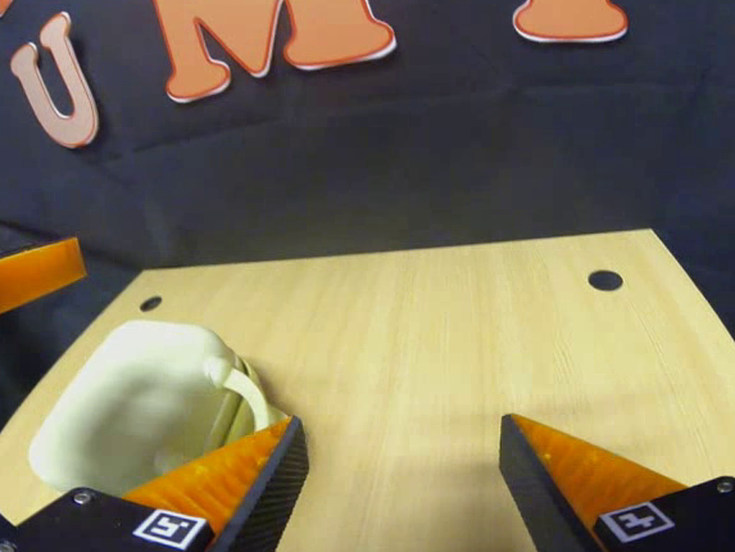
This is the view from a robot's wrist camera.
- Taking depth into account, what's the distance between the suitcase @ (139, 401) and the spot at pixel (358, 530)? A rough figure will do. Answer in a sentence.
- My estimate is 254 mm.
- What's the camera's distance to the suitcase @ (139, 401)? A rough figure will do. Tell me briefly.
- Depth: 344 mm.
- Compute the depth of the spot at pixel (358, 530) in camera coordinates. A rough figure will do. Tell me briefly.
- About 330 mm.
